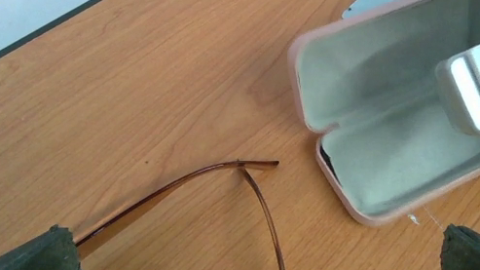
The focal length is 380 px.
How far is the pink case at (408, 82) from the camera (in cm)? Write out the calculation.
Actual span ≈ 12.8 cm
Edges: (381, 6), (448, 190)
Span in the image = √((448 - 381)² + (190 - 6)²) = 196 px
Depth = focal length × actual span / span in the image = 380 × 12.8 / 196 = 24.8 cm
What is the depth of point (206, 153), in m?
0.28
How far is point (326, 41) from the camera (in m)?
0.24
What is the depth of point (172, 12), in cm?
36.7
